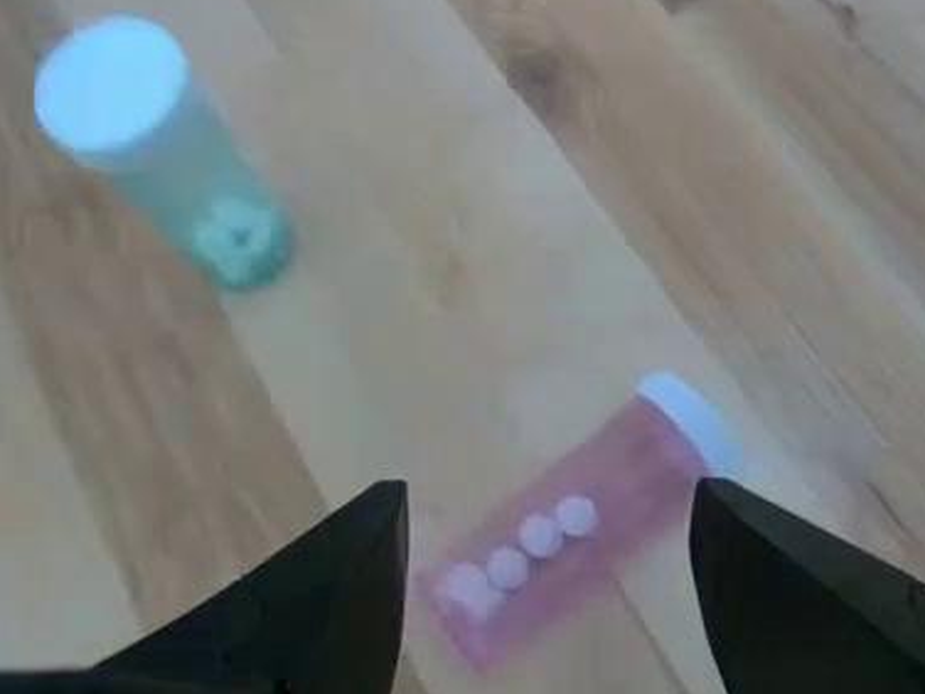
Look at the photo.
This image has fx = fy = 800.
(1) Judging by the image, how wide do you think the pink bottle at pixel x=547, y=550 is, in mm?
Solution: Roughly 23 mm.
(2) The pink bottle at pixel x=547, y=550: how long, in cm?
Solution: Roughly 7 cm.
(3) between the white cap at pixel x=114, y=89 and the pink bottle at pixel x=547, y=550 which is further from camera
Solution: The pink bottle.
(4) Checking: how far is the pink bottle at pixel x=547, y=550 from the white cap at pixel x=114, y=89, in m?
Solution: Roughly 0.11 m.
